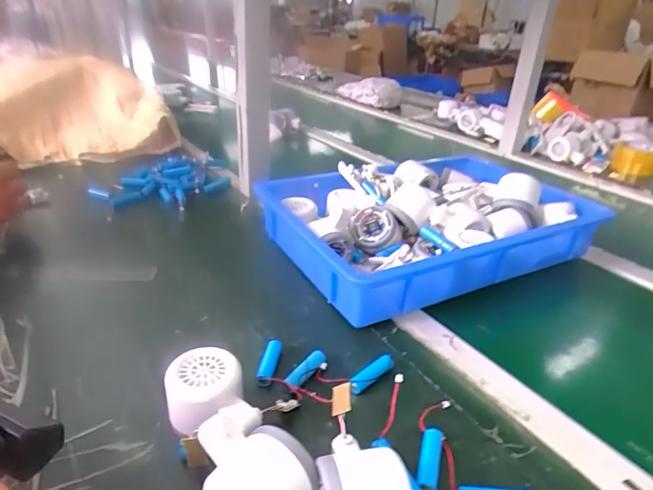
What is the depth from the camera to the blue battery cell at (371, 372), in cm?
42.2
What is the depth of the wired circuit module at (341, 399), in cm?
36.6
